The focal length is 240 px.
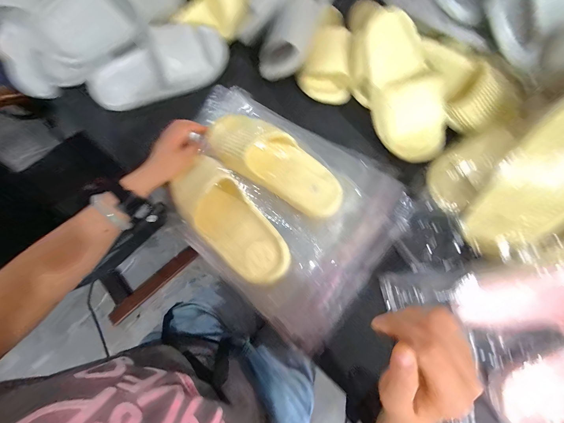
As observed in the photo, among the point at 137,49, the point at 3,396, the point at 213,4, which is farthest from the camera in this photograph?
the point at 213,4

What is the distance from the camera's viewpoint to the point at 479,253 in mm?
330

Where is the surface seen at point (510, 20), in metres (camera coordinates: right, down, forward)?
(0.331, -0.277, 0.343)

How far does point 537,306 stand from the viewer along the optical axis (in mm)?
299

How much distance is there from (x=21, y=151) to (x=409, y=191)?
72.59 inches

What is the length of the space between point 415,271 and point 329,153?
0.233m

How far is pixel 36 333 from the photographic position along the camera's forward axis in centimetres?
104.4

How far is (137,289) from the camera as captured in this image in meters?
1.118

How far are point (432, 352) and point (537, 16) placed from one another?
0.465 metres

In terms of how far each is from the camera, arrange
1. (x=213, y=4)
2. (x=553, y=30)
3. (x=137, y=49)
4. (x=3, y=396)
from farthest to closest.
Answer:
(x=213, y=4)
(x=137, y=49)
(x=553, y=30)
(x=3, y=396)

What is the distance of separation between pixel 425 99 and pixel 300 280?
34.9 centimetres

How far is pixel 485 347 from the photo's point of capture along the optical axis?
1.067 feet

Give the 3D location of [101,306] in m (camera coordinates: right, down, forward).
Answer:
(-0.838, 0.437, 1.097)

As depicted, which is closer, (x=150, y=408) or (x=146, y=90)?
(x=150, y=408)

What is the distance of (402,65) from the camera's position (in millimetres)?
432

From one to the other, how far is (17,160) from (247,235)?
1.705 metres

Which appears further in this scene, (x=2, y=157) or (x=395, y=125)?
(x=2, y=157)

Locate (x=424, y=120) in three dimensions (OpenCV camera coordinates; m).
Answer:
(0.233, -0.148, 0.388)

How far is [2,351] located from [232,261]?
270mm

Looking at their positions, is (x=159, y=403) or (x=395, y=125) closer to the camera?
(x=159, y=403)

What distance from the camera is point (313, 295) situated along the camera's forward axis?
0.360 metres

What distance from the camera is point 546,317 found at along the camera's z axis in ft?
0.979

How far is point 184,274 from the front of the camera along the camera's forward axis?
1.135 metres
